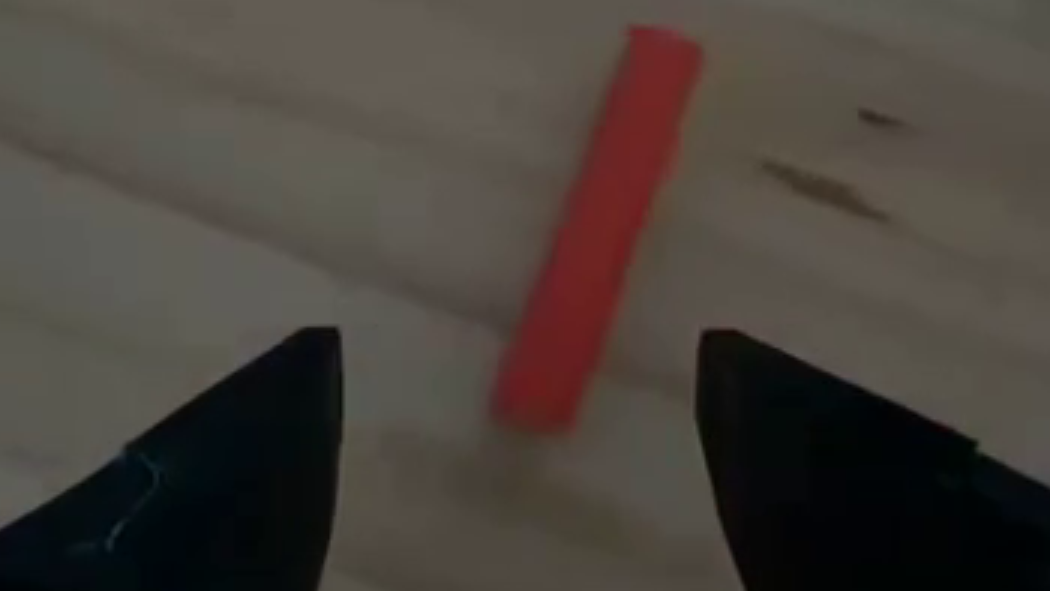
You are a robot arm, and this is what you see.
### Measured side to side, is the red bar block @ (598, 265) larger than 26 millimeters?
no

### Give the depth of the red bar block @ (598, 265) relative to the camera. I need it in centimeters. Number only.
17.0

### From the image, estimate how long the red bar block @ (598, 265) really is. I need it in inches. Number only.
3.1

